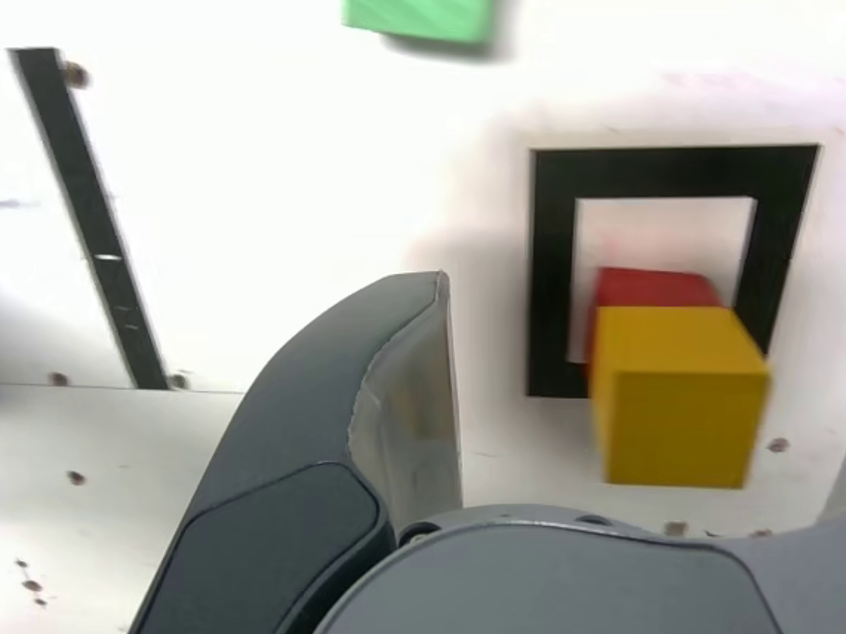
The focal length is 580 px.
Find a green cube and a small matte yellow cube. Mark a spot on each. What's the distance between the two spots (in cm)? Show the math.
Green cube: at (448, 8), depth ≈ 15.3 cm
Small matte yellow cube: at (677, 374), depth ≈ 15.6 cm
Gap in the image plane ≈ 11.6 cm
Depth gap = 15.6 − 15.3 = 0.3 cm
Distance = √(gap in the image plane² + depth gap²) = √(11.6² + 0.3²) = 11.6 cm
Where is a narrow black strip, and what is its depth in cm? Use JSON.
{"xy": [39, 64], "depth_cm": 21.2}
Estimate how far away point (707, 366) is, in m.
0.157
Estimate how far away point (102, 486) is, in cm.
31.7
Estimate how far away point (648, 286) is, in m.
0.207
